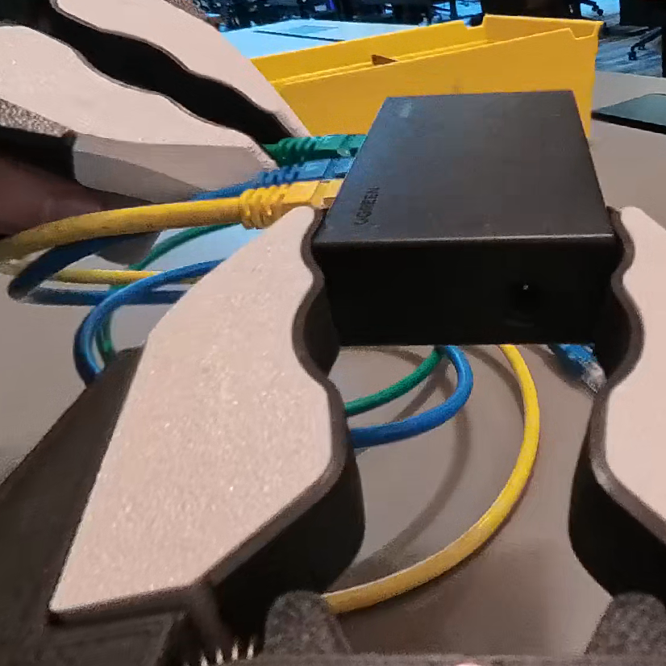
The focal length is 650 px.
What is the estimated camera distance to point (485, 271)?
11.2cm

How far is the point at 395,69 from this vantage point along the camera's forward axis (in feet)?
1.524

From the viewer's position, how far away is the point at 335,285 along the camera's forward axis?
0.394 feet

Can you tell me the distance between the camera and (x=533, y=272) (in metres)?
0.110

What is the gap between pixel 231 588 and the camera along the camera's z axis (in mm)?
70

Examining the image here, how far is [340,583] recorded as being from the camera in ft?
0.719

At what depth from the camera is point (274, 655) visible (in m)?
0.062

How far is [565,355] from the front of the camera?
276 mm

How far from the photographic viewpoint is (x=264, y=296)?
4.13 inches
